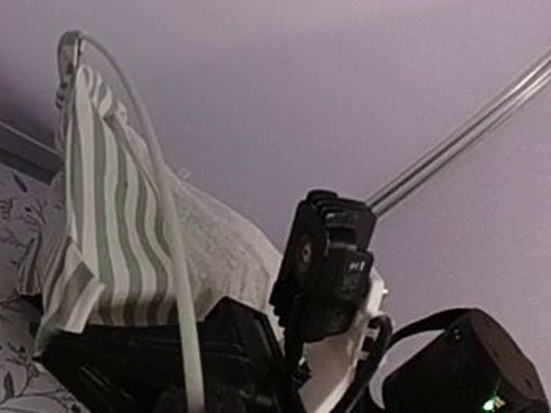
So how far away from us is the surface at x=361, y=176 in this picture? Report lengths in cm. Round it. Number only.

92

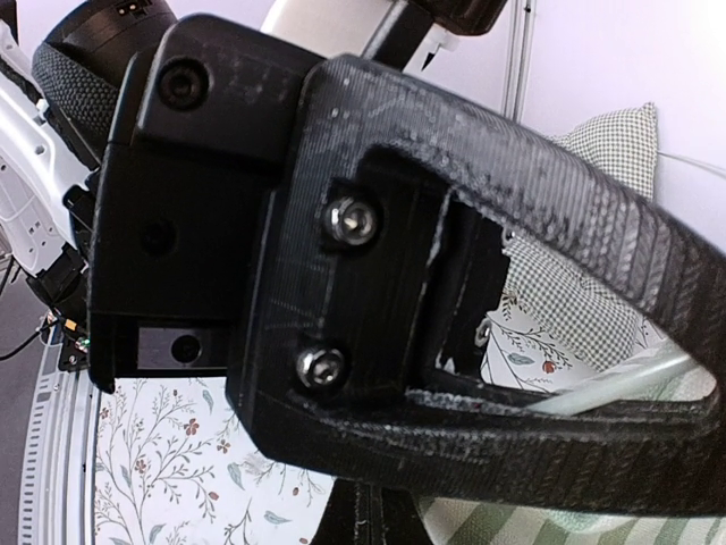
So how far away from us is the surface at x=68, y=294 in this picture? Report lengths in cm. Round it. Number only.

41

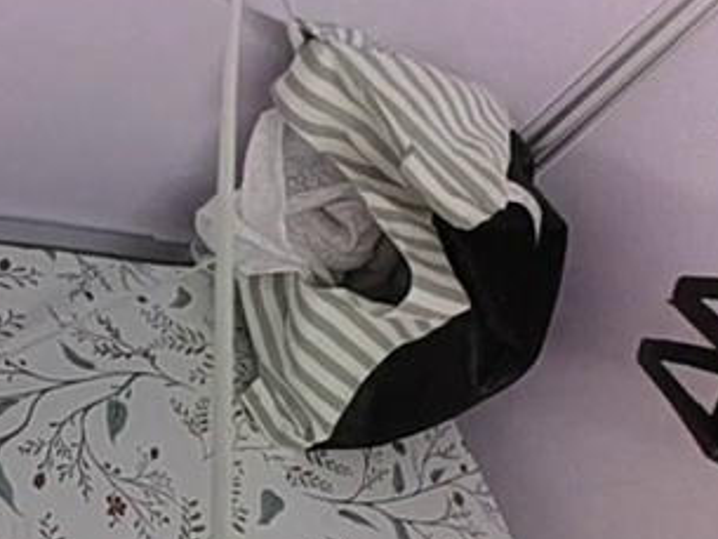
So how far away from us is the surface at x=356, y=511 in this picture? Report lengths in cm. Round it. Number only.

56

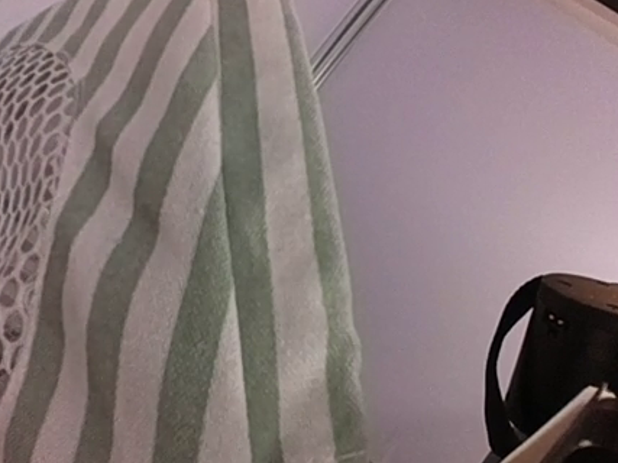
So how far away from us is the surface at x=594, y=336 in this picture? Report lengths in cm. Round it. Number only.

15

